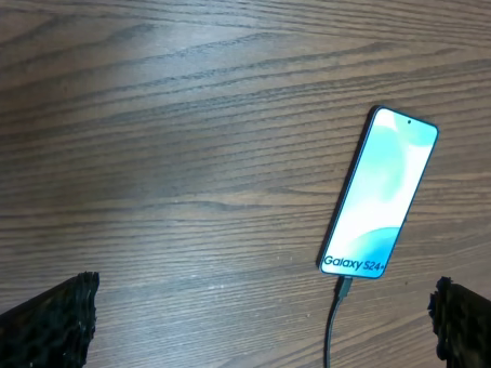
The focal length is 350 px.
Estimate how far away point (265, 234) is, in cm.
29.9
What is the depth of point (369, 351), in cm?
38.6
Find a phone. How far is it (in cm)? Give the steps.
Pixel: (398, 136)
Edges: (347, 275), (407, 116)
Apparent size = sqrt((407 - 347)**2 + (275 - 116)**2) = 170 px
Real size ~ 15.5 cm
Depth = focal length * real size / apparent size = 350 * 15.5 / 170 = 31.9 cm
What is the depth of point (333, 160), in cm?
30.2
